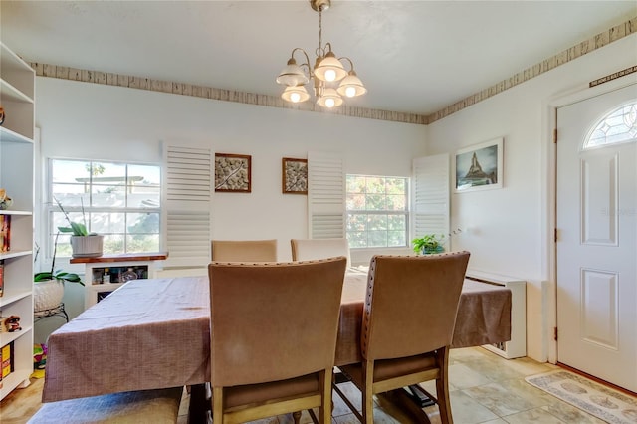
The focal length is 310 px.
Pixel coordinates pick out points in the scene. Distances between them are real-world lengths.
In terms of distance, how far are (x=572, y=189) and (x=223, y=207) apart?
10.2ft

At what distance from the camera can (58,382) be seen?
1.09 metres

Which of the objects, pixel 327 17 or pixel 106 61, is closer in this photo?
pixel 327 17

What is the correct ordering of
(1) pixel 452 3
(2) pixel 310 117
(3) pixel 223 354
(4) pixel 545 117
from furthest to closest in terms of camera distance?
(2) pixel 310 117, (4) pixel 545 117, (1) pixel 452 3, (3) pixel 223 354

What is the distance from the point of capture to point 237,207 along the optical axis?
3291mm

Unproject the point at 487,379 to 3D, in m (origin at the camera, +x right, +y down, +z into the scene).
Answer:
(1.28, 1.27, 2.34)

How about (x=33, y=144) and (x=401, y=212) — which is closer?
(x=33, y=144)

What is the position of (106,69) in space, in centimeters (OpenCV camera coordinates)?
(-192, -130, 281)

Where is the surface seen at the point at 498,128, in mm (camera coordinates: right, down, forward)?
(1816, -840, 3119)

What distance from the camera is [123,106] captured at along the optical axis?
294 centimetres

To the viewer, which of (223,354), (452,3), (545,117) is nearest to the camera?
(223,354)

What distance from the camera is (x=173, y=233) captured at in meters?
3.04

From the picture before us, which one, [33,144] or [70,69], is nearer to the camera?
[33,144]

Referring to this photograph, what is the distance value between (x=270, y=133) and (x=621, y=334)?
341cm

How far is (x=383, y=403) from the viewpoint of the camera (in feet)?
6.69

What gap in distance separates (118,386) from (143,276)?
1675mm

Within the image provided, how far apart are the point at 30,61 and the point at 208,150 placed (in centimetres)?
160

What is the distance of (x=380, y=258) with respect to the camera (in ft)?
4.33

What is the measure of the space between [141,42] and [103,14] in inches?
12.8

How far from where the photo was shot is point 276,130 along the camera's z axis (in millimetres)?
3451

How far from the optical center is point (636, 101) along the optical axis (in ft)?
6.79

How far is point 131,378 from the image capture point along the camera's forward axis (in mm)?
1145

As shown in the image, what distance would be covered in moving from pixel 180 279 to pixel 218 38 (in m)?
1.77
